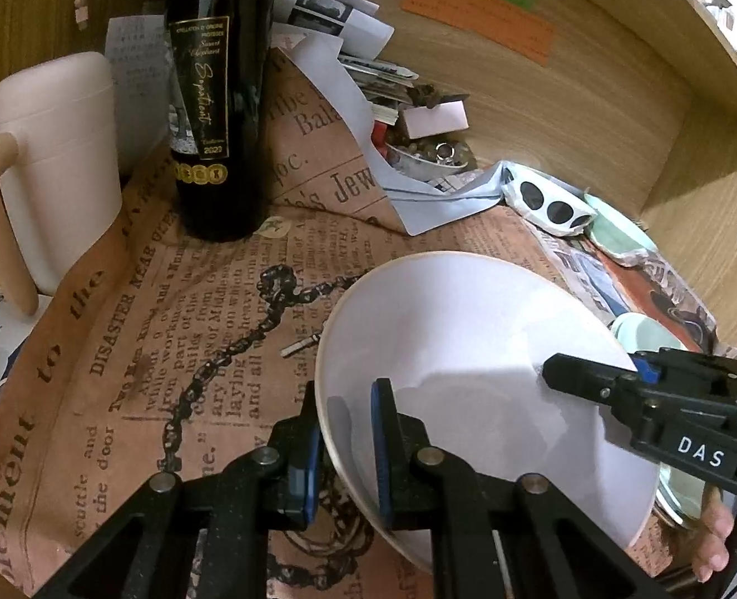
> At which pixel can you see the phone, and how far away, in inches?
This photo doesn't show any phone.
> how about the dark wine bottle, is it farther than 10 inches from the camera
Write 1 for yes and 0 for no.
0
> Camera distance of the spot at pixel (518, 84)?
Roughly 14 inches.
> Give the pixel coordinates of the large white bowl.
(464, 366)
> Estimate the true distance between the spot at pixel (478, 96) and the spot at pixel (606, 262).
Looks like 11 inches.
